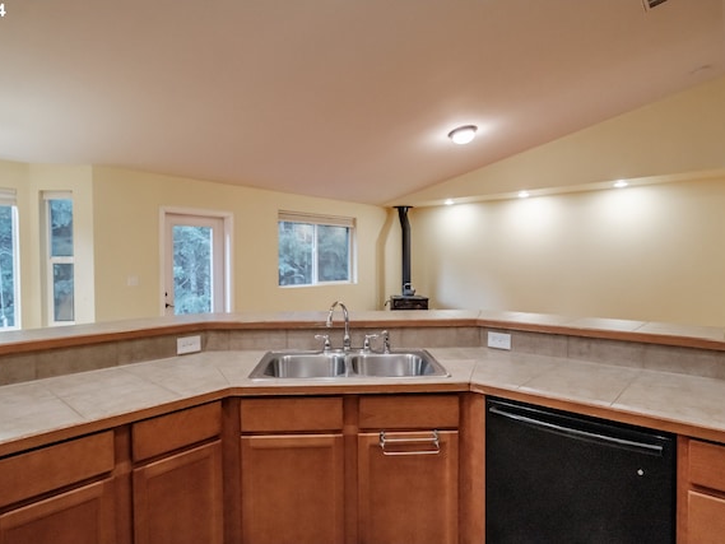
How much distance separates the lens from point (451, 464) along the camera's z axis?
1.60 m

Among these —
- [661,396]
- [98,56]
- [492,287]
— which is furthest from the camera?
[492,287]

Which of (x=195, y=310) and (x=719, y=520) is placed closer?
(x=719, y=520)

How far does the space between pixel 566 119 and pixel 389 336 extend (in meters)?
3.26

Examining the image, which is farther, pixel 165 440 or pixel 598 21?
pixel 598 21

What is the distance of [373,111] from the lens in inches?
128

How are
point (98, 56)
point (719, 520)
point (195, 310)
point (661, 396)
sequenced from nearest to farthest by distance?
point (719, 520)
point (661, 396)
point (98, 56)
point (195, 310)

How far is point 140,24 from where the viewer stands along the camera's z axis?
197 centimetres

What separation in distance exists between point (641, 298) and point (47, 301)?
19.8 ft

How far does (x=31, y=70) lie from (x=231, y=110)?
1.13 m

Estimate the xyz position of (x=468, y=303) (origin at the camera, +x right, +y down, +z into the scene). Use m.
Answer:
(1.55, 0.47, 6.07)

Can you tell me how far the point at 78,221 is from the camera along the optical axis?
3.54 m

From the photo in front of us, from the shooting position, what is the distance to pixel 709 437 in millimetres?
1176

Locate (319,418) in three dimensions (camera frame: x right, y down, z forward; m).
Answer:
(-0.17, 0.56, 1.56)

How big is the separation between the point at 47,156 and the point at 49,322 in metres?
1.48

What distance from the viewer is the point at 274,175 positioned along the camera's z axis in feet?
14.3

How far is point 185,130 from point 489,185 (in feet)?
11.9

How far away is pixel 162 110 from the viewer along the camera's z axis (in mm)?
2777

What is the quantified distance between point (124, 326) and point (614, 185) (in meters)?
4.87

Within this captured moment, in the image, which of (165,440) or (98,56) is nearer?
(165,440)

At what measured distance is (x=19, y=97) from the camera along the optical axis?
2.43 metres

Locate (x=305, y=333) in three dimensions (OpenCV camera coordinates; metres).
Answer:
(-0.30, 0.32, 2.14)

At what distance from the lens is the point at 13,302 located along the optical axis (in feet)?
11.7
